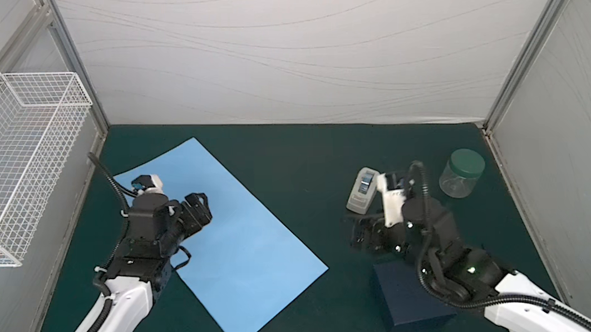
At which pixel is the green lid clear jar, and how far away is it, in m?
(459, 177), 1.028 m
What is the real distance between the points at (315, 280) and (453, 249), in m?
0.405
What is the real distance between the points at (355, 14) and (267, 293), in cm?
68.8
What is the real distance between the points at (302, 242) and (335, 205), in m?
0.141
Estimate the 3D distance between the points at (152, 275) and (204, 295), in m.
0.335
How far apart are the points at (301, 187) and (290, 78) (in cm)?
31.1
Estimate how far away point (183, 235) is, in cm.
76.6
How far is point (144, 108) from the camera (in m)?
1.228
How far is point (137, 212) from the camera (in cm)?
63.8
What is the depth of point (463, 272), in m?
0.564
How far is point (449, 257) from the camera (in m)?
0.591
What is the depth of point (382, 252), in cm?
70.4
